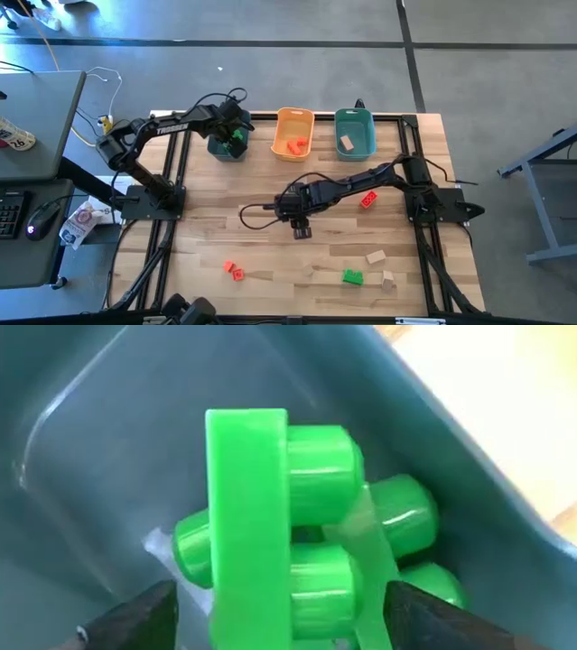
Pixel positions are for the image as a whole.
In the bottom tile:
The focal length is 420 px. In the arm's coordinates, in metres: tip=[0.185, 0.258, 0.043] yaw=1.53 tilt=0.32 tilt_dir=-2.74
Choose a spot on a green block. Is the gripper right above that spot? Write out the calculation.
Green block: pixel (249, 539)
Going straight down, the gripper lands at: (290, 602)
Error right in the picture ≈ -0.009 m
Error up in the picture ≈ 0.018 m
Picture right, in the arm's axes = (cos(yaw), sin(yaw)) = (cos(1.53), sin(1.53)) = (0.041, 0.999)
Picture up, in the arm's axes = (-sin(yaw), cos(yaw)) = (-0.999, 0.041)
Move = error right × picture right + error up × picture up = -0.009 × (0.041, 0.999) + 0.018 × (-0.999, 0.041) = (-0.018, -0.008) m
New position = tip + move = (0.185, 0.258) + (-0.018, -0.008) = (0.167, 0.250) m
Length of the move = √((-0.018)² + (-0.008)²) = 0.01970 m
Lined up (within 0.02 m)? 0.01970 < 0.02, so yes
